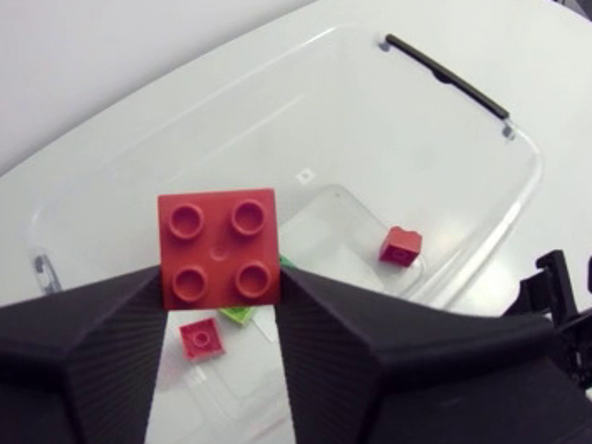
Q: Find which of the spot at pixel (280, 148) and the red brick at (222, 248) lies farther from the camera.
A: the spot at pixel (280, 148)
Q: How far would I have to move to get from the red brick at (222, 248) to the spot at pixel (280, 148) in a straight line?
A: around 21.1 centimetres
Q: Is the separation between the spot at pixel (381, 4) and the camera under 30 centimetres?
A: nope
Q: Find the real distance, not the image one, between the spot at pixel (89, 111) and the spot at pixel (279, 146).
A: around 33.6 centimetres
Q: For this image, determine the depth of the spot at pixel (175, 10).
A: around 44.0 centimetres
Q: the depth at the spot at pixel (279, 146)?
A: around 29.8 centimetres
Q: Give me the depth of the spot at pixel (89, 111).
A: around 46.4 centimetres
Q: How far off is the spot at pixel (428, 119) from whoever took this picture?
A: around 26.5 centimetres
